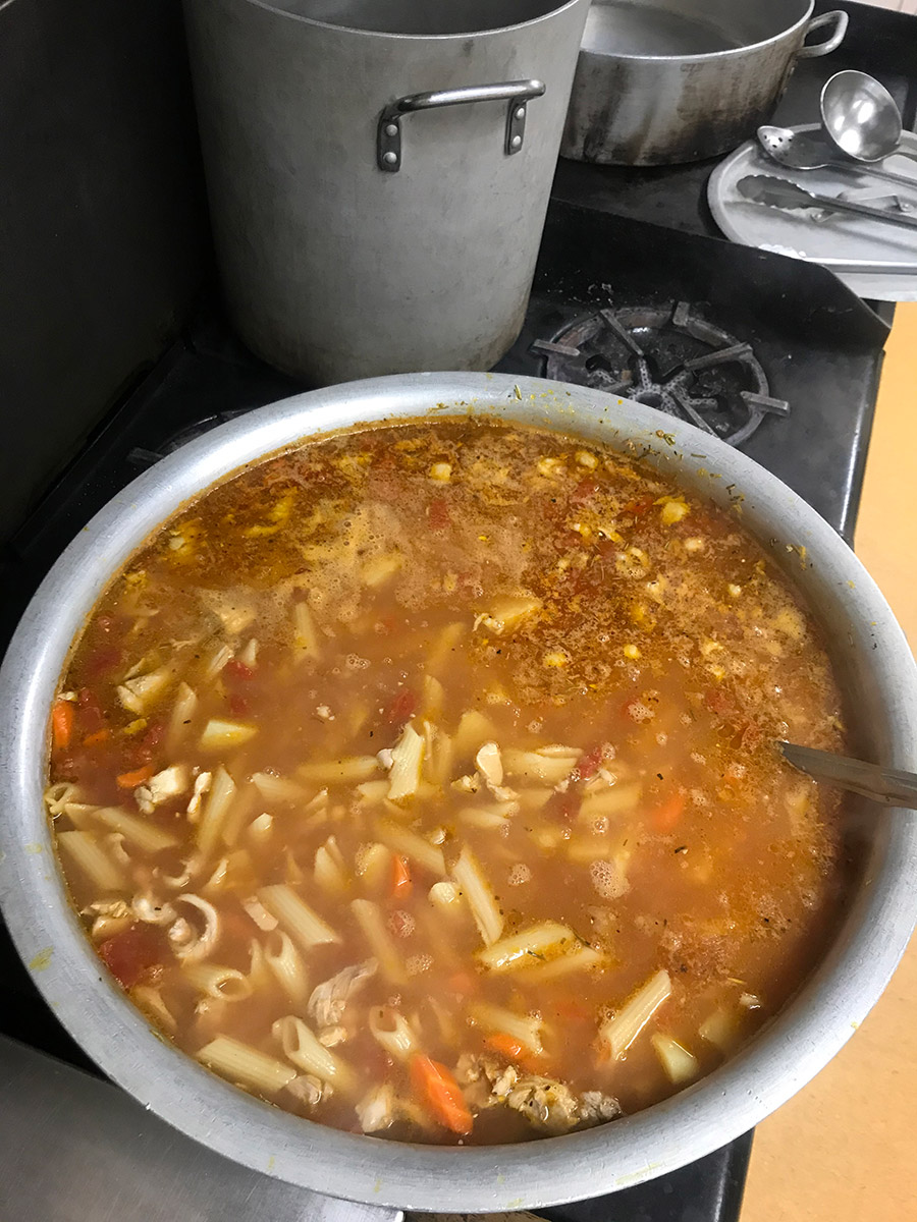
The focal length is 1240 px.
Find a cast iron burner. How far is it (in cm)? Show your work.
Location: (666, 366)
Edge pixels: (534, 341), (789, 404)
Size in pixels = sqrt((789 - 534)**2 + (404 - 341)**2) = 263 px
Actual size ~ 20.9 cm
Distance from the camera = focal length * actual size / size in pixels = 1240 * 20.9 / 263 = 98.5 cm
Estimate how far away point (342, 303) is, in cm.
82.3
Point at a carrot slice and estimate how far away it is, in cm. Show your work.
Location: (440, 1094)
Edge pixels: (415, 1053), (467, 1132)
Size in pixels = sqrt((467 - 415)**2 + (1132 - 1053)**2) = 95 px
Actual size ~ 4.5 cm
Distance from the camera = focal length * actual size / size in pixels = 1240 * 4.5 / 95 = 58.7 cm
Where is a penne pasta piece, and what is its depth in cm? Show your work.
Location: (246, 1064)
Edge pixels: (198, 1049), (288, 1081)
Size in pixels = sqrt((288 - 198)**2 + (1081 - 1049)**2) = 96 px
Actual size ~ 4.6 cm
Distance from the camera = focal length * actual size / size in pixels = 1240 * 4.6 / 96 = 59.4 cm
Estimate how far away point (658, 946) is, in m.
0.631
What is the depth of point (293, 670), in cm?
70.8
